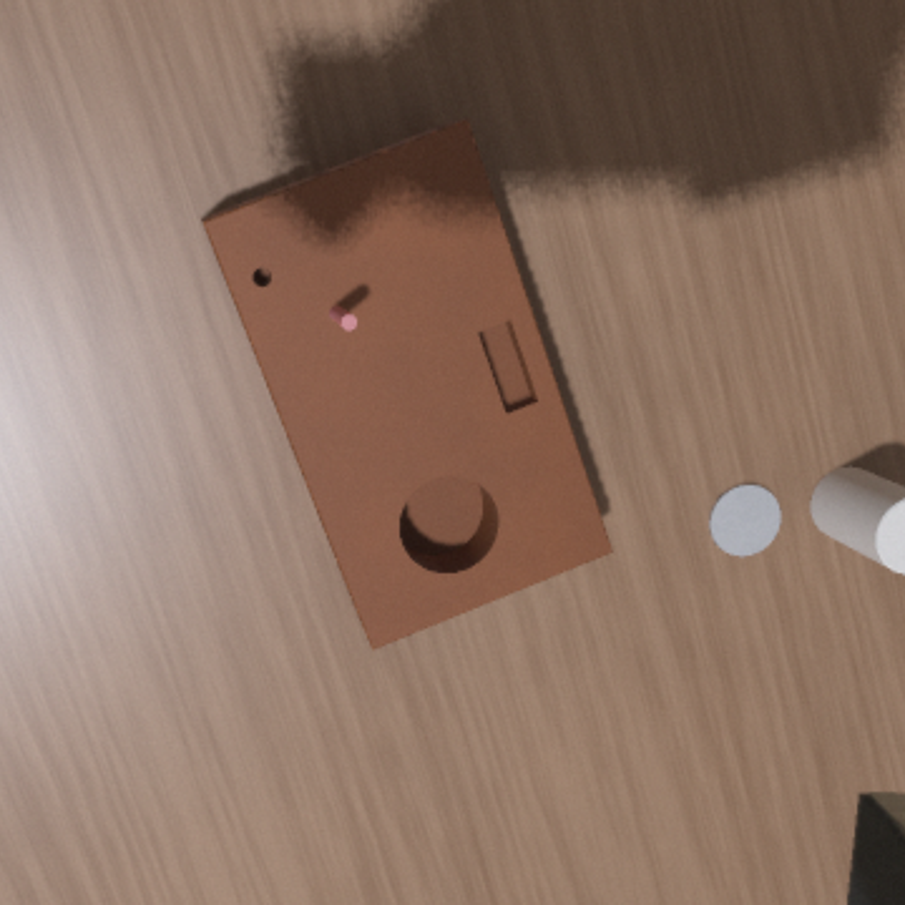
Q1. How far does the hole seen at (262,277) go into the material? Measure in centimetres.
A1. 1.1

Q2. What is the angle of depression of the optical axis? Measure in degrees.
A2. 72

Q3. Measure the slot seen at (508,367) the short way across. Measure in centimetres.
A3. 1.1

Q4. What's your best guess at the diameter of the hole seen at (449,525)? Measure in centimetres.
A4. 3.1

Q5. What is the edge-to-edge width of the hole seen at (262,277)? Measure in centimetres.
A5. 0.6

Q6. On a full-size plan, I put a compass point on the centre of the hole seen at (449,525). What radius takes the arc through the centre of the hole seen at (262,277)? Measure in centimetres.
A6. 9.5

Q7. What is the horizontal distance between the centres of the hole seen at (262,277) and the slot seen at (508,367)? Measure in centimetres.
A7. 7.9

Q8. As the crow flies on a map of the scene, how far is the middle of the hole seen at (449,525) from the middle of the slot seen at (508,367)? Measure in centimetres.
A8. 5.1

